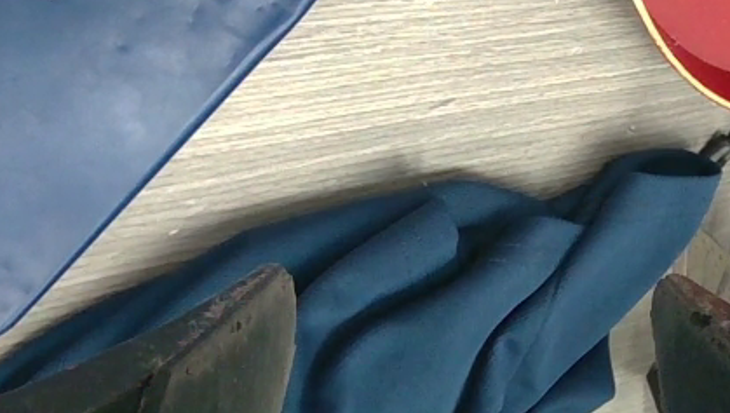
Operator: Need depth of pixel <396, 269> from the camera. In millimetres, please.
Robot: Approximately 271 mm.
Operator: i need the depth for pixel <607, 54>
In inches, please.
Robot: 11 in from the camera.
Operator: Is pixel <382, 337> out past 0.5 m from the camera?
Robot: nope
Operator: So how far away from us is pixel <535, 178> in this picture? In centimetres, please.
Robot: Somewhere near 31 cm.
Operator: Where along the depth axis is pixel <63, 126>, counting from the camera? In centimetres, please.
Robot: Roughly 23 cm from the viewpoint.
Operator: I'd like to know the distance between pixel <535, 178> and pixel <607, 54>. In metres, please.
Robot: Roughly 0.06 m in a straight line.
